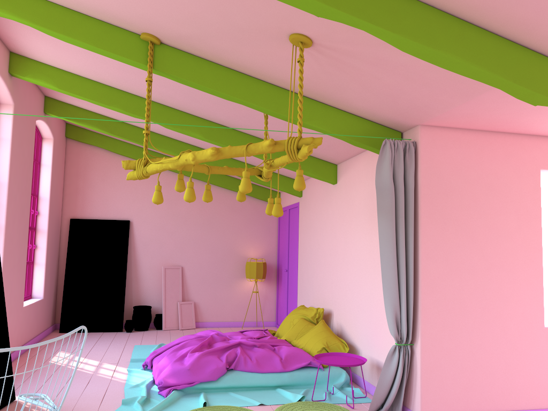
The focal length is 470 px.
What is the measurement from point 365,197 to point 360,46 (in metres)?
2.64

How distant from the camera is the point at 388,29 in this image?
284 cm

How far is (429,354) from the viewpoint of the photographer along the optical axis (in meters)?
4.57

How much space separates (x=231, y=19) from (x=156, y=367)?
4219 mm

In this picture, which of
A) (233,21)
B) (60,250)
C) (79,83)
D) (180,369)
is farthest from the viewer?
(60,250)

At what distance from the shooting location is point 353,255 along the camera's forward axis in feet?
20.6

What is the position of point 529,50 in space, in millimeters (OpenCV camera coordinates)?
(1643, -1037, 3058)

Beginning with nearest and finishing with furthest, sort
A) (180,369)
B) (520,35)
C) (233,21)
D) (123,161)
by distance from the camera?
(520,35), (233,21), (123,161), (180,369)

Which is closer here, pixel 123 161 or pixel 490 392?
pixel 123 161

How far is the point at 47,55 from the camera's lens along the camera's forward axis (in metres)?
5.88

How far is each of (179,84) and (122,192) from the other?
4.89 metres

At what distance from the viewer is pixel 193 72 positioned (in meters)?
4.61

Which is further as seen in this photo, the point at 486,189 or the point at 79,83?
the point at 79,83

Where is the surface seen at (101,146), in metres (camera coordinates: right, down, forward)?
(-3.53, -1.32, 9.71)

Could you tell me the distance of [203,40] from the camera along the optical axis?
4.27 meters

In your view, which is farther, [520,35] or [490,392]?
[490,392]

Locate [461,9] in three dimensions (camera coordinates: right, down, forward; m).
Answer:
(1.14, -1.22, 2.88)

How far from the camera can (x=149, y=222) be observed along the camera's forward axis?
391 inches

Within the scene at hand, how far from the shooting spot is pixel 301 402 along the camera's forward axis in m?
5.09

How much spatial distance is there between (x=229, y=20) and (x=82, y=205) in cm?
699

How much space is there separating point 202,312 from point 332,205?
171 inches

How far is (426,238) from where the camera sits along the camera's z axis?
15.3 ft

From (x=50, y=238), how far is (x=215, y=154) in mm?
6214
